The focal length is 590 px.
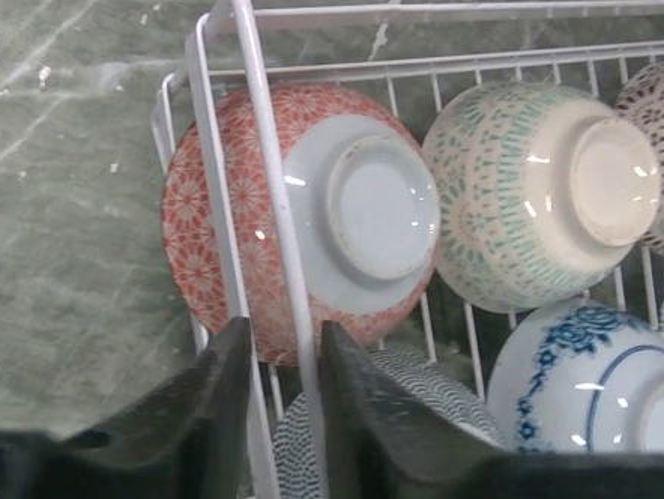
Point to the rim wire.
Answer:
[239,65]

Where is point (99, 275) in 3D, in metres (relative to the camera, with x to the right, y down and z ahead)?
(-0.103, 0.012, 0.255)

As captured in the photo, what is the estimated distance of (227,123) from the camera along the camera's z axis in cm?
19.8

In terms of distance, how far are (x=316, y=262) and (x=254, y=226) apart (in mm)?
23

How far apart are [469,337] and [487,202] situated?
0.103 m

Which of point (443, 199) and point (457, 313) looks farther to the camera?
point (457, 313)

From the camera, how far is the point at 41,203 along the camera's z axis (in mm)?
245

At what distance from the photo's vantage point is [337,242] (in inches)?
7.41

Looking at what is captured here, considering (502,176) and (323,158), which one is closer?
(323,158)

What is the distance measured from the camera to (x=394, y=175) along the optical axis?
20.2 centimetres

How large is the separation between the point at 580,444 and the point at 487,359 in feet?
0.288

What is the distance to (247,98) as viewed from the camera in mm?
204

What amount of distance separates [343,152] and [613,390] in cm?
16.9

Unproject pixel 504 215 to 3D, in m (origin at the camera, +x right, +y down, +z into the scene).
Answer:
(0.071, -0.014, 0.249)

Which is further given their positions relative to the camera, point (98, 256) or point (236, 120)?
point (98, 256)

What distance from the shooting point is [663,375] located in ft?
0.902

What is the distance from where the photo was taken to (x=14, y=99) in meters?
0.241

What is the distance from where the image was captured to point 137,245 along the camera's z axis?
26.3cm
